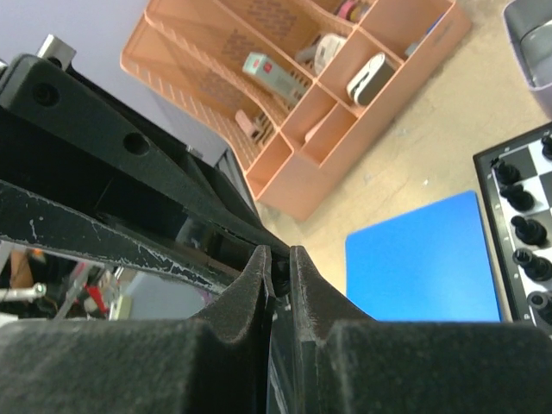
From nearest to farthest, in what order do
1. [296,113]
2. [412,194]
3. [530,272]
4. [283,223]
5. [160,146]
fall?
[160,146]
[530,272]
[412,194]
[296,113]
[283,223]

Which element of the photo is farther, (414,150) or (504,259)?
(414,150)

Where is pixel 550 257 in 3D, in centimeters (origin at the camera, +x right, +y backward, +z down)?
(20.6, -27.2, 3.8)

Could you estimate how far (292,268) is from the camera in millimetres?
112

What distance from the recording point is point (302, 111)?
1.648ft

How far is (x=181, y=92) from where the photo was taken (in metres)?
0.665

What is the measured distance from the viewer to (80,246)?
142 millimetres

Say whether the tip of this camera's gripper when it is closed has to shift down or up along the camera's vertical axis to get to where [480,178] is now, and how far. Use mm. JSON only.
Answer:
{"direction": "up", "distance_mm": 44}

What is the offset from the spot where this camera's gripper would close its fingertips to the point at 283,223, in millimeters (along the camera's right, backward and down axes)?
(9, -425, 8)

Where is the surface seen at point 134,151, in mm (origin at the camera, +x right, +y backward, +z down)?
(-55, -148, -22)

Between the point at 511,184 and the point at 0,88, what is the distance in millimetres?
349

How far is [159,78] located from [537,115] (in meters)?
0.558

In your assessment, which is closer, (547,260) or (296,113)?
(547,260)

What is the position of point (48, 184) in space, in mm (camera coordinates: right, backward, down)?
(-91, -151, -9)

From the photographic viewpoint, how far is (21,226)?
136 mm

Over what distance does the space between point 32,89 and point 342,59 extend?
410mm

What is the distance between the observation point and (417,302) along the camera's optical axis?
351 millimetres

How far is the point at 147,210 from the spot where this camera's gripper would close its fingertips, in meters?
0.067

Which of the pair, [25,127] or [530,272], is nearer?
[25,127]

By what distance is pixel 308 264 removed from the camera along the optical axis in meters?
0.117

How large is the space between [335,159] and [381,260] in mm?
150

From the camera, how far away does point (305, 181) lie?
49.4 cm

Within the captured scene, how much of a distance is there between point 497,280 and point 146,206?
288mm

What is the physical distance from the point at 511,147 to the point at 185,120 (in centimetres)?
58.8

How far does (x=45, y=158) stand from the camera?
0.147 meters

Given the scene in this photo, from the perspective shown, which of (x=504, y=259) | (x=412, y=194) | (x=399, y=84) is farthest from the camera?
(x=399, y=84)

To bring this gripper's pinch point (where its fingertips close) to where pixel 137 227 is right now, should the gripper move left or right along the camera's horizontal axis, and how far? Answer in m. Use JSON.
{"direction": "left", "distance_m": 0.063}
